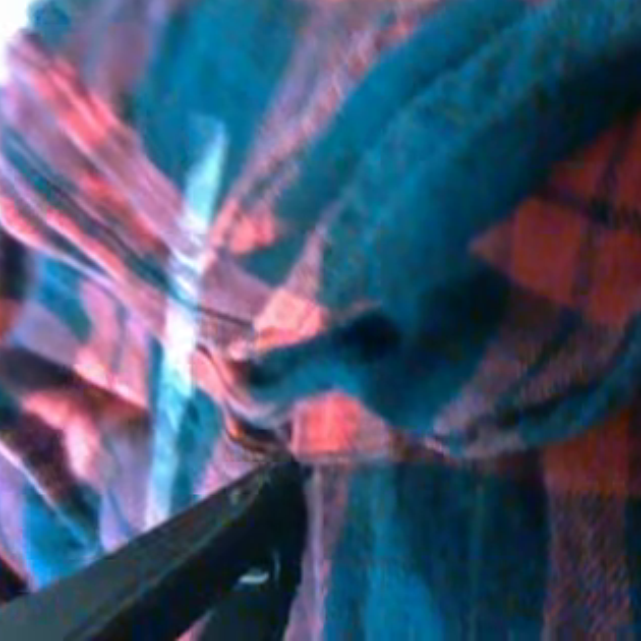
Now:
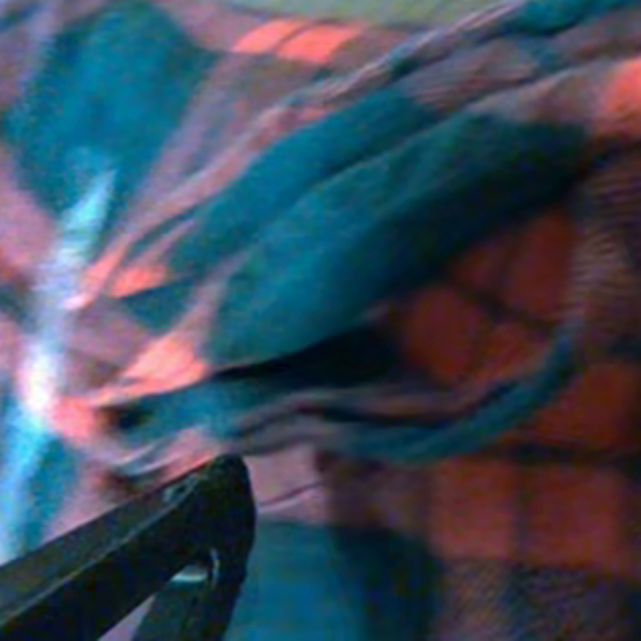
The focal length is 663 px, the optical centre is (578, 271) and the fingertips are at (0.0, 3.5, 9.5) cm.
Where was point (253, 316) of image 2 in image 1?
[363, 255]
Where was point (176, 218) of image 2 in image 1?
[282, 163]
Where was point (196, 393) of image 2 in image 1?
[318, 343]
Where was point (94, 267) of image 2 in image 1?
[216, 226]
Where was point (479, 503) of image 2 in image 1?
[595, 439]
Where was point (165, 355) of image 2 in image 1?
[284, 306]
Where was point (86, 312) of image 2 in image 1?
[212, 271]
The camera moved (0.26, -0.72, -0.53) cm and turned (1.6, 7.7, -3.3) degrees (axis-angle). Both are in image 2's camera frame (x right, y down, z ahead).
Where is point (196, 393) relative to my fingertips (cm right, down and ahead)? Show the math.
In image 1: (318, 343)
Lens distortion: small
Corrected for the turn = (318, 343) rotated by (-1.6, -7.7, 3.3) degrees = (203, 348)
Shift in y = 348 - 393 = -45 px
Pixels from centre = 348 - 271 = 77 px
Depth = (focal length * move down - pixels from centre * move ahead) / shift = (663 * (-0.72) - 77 * (-0.53)) / (-45) = (-477.36 - (-40.81)) / (-45) = -436.55 / (-45) = 9.7 cm
Right of the camera = (x - centre x) * depth / focal length = (196 - 578) * 9.7 / 663 = -5.6 cm
Down from the camera = (y - centre y) * depth / focal length = (393 - 271) * 9.7 / 663 = 1.8 cm
Offset = (right, down, depth) - fingertips = (-5.6, 1.8, 9.7) - (0.0, 3.5, 9.5) = (-5.6, -1.7, 0.2) cm
Would the fingertips close on that exact spot? no
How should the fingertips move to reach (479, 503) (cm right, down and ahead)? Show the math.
In image 1: (595, 439)
Lens distortion: small
Corrected for the turn = (595, 439) rotated by (-1.6, -7.7, 3.3) degrees = (495, 458)
Shift in y = 458 - 503 = -45 px
Pixels from centre = 458 - 271 = 187 px
Depth = (focal length * move down - pixels from centre * move ahead) / shift = (663 * (-0.72) - 187 * (-0.53)) / (-45) = (-477.36 - (-99.11)) / (-45) = -378.25 / (-45) = 8.4 cm
Right of the camera = (x - centre x) * depth / focal length = (479 - 578) * 8.4 / 663 = -1.3 cm
Down from the camera = (y - centre y) * depth / focal length = (503 - 271) * 8.4 / 663 = 2.9 cm
Offset = (right, down, depth) - fingertips = (-1.3, 2.9, 8.4) - (0.0, 3.5, 9.5) = (-1.3, -0.6, -1.1) cm
Would the fingertips close on that exact spot? yes
